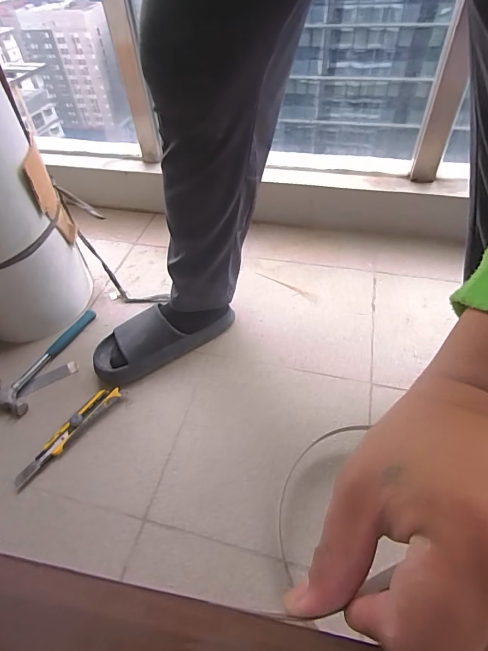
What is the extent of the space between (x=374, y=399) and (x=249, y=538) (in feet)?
0.983

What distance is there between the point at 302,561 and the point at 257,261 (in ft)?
2.010

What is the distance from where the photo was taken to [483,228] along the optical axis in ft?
1.515

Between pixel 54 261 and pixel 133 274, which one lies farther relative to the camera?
pixel 133 274

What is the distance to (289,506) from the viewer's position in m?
0.540

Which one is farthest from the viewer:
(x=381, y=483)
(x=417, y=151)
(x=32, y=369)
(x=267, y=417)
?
(x=417, y=151)

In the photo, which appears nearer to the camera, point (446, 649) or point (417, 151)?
point (446, 649)

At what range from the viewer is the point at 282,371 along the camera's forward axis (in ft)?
2.282

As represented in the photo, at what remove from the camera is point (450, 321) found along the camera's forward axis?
2.443ft

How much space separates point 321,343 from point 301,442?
206 millimetres

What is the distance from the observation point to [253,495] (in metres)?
0.556

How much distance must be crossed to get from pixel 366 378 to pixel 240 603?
15.35 inches

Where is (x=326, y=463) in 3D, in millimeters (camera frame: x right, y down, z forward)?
(126, 209, 581)

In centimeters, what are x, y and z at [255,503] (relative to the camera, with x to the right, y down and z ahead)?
(1.7, 25.5, 54.7)

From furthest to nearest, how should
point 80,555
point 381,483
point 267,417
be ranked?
point 267,417, point 80,555, point 381,483

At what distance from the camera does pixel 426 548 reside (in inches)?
4.98

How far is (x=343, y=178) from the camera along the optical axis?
891 millimetres

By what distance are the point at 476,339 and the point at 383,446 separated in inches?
2.54

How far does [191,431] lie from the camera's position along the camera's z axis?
625mm

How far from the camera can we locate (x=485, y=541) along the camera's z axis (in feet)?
0.385

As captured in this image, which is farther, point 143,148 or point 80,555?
point 143,148

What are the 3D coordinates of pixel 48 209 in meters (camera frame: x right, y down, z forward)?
(-0.356, -0.210, 0.669)

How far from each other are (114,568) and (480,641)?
1.704 feet
